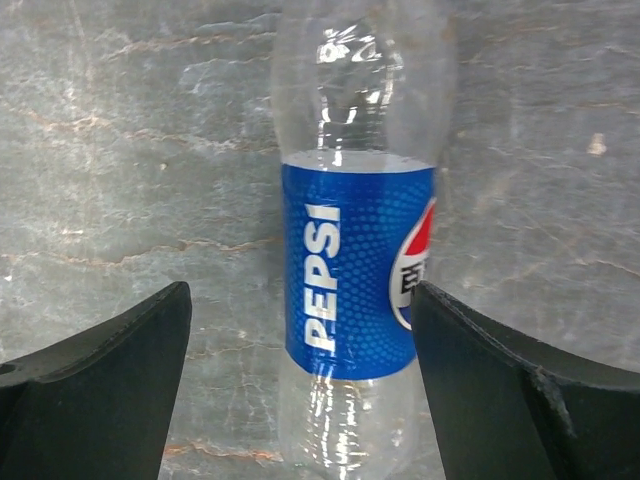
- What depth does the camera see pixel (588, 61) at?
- 18.7cm
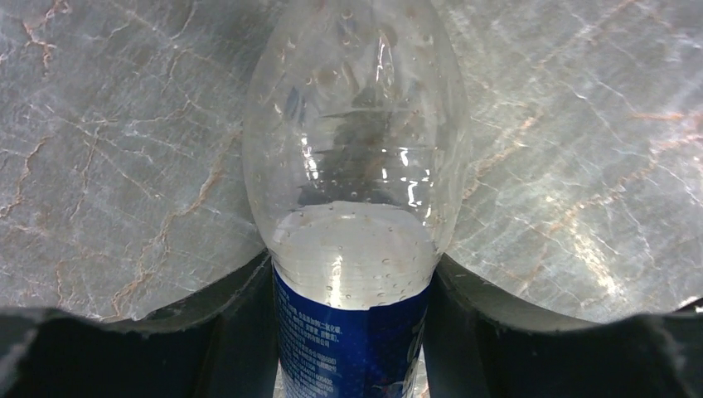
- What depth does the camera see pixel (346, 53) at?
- 12.0cm
